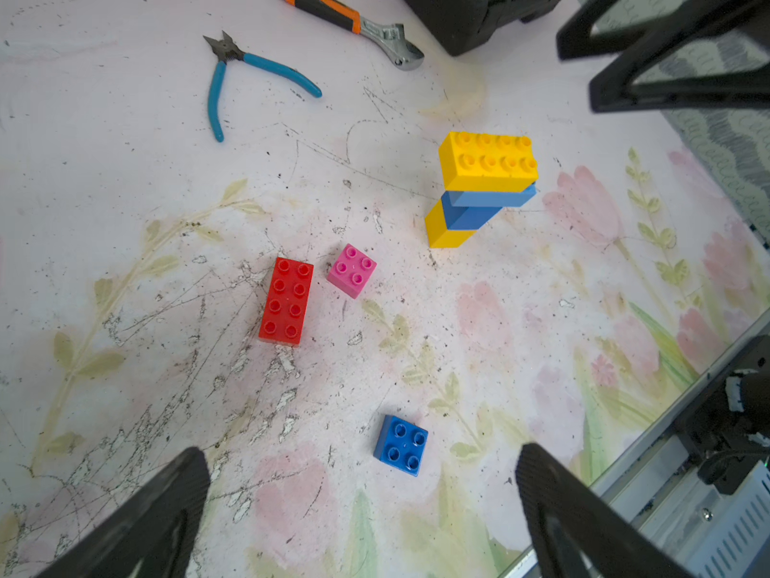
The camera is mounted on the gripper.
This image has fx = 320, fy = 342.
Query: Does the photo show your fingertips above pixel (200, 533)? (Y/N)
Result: Y
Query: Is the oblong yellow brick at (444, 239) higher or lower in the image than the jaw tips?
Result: Higher
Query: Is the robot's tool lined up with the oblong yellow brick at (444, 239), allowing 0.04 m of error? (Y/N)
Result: N
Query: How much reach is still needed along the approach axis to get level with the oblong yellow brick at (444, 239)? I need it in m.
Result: Roughly 0.231 m
